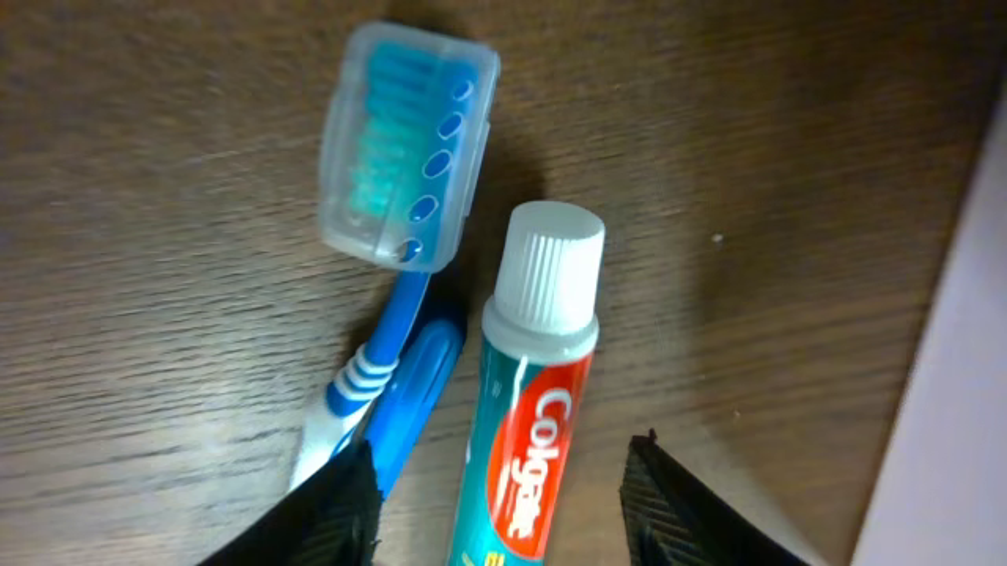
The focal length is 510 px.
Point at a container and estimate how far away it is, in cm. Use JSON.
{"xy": [963, 378], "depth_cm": 11.9}
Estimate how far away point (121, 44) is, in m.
0.08
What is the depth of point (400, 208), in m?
0.08
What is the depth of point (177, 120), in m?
0.09
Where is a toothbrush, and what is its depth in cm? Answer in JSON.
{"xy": [402, 150], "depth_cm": 7.7}
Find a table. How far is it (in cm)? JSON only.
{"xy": [175, 268], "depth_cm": 10.3}
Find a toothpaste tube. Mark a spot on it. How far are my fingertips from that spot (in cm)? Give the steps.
Where the fingertips would meet: at (500, 464), depth: about 9.5 cm
Toothpaste tube: at (527, 433), depth: about 9.7 cm
Ahead = object depth - fingertip depth = 9.7 - 9.5 = 0.2 cm
Right of the fingertips: about 0.5 cm
Down from the fingertips: about -0.5 cm
Distance = sqrt(ahead^2 + right^2 + down^2) = sqrt(0.2^2 + 0.5^2 + (-0.5)^2) = 0.7 cm
